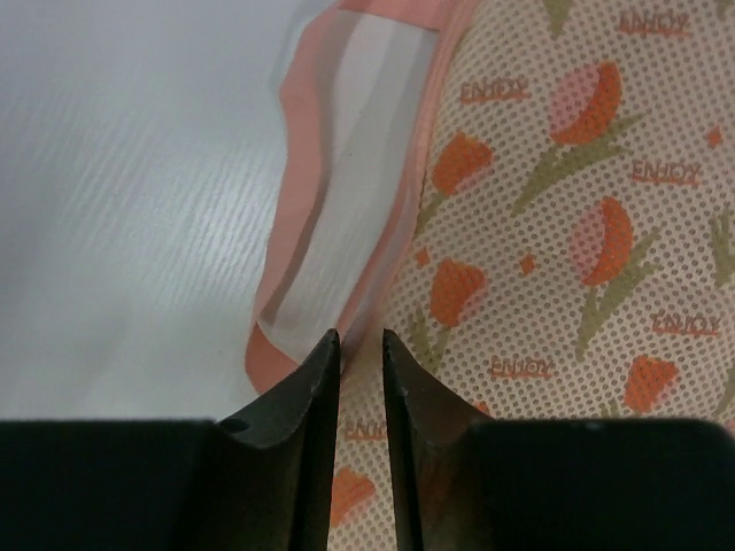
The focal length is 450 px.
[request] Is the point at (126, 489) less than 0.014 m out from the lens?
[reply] Nope.
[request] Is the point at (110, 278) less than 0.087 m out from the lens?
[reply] Nope.
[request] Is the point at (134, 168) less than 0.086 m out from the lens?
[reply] Nope.
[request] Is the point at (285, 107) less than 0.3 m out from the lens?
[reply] Yep.
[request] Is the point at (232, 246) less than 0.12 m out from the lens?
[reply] Nope.
